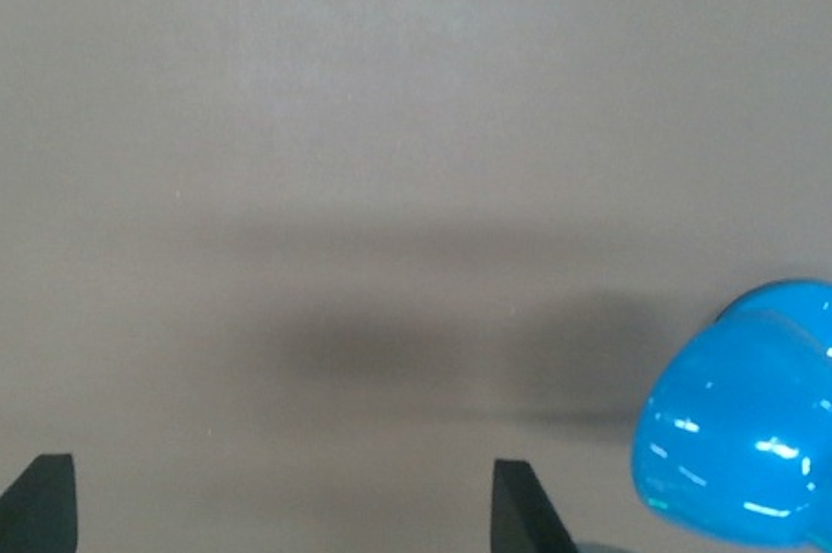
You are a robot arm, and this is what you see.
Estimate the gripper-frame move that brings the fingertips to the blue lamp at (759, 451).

right: 19.1 centimeters, down: 5.5 centimeters, forward: 12.7 centimeters

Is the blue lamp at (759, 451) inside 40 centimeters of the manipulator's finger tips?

yep

